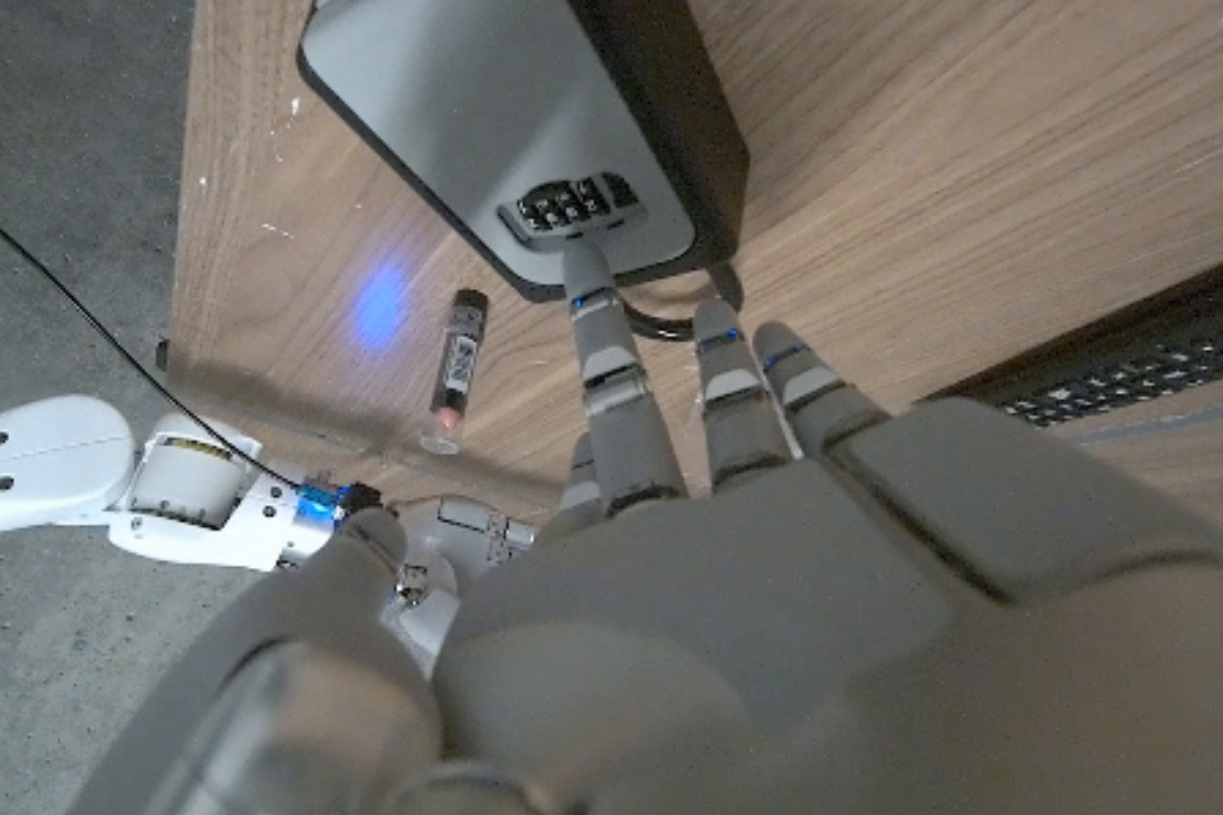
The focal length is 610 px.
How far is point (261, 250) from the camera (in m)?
0.31
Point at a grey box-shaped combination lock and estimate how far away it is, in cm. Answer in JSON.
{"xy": [502, 50], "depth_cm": 14.3}
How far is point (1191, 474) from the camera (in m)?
0.37
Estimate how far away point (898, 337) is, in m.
0.29
